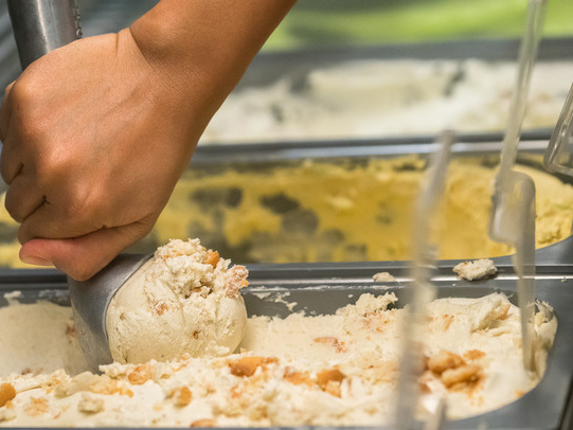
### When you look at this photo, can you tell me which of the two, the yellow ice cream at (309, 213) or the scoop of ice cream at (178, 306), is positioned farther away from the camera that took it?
The yellow ice cream

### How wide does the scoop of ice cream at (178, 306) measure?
6.0 cm

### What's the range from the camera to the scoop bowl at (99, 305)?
47.9 cm

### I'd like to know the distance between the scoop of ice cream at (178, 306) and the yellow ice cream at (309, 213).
18.6 cm

